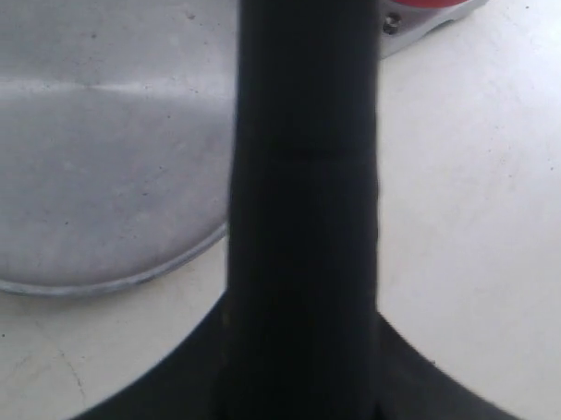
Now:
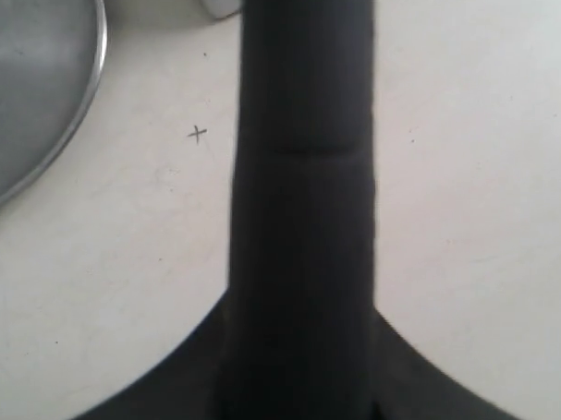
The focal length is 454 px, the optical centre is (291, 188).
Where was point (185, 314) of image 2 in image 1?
hidden
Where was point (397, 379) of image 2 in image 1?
on the gripper
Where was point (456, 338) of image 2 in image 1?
out of view
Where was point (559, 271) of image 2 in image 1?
out of view
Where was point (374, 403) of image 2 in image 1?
on the gripper
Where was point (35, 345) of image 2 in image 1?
hidden
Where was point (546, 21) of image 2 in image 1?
out of view
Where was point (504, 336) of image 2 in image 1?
out of view
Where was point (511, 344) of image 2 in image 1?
out of view
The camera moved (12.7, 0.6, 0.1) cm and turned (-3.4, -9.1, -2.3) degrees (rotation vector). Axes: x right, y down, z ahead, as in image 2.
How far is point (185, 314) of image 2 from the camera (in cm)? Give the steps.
Match in image 1: hidden, so can't triangulate
Depth by eye: about 22.2 cm
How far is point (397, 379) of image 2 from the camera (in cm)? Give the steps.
Match in image 1: it moves with the camera, so can't triangulate
Depth by eye: about 7.2 cm
